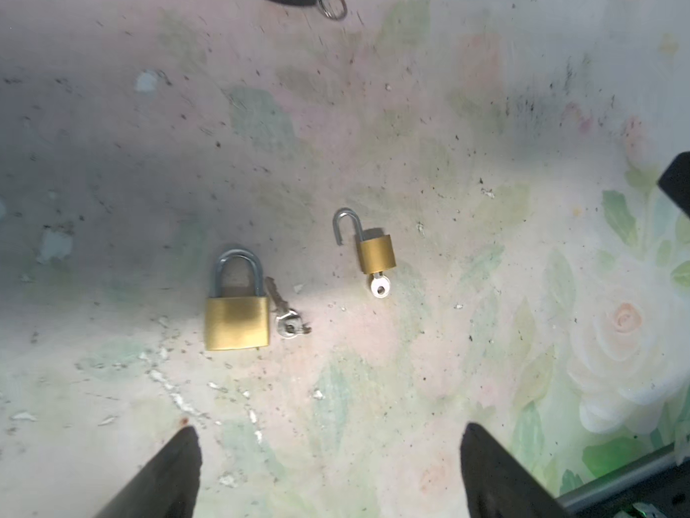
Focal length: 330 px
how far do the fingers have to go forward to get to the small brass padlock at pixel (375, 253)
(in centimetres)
Something like 12.2 cm.
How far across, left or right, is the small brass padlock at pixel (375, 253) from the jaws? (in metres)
About 0.032 m to the right.
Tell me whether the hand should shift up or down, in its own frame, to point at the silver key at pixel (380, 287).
To aim directly at the silver key at pixel (380, 287), the end effector must shift, in its own frame, down.
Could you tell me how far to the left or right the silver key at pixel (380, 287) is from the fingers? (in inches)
Estimate: 1.5 in to the right.
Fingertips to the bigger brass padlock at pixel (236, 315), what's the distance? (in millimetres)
About 105 mm.
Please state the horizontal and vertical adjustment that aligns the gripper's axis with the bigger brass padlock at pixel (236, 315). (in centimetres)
It's 4.8 cm to the left and 2.7 cm down in the gripper's frame.
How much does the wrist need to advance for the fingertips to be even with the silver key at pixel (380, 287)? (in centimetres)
I'd say 12.1 cm.
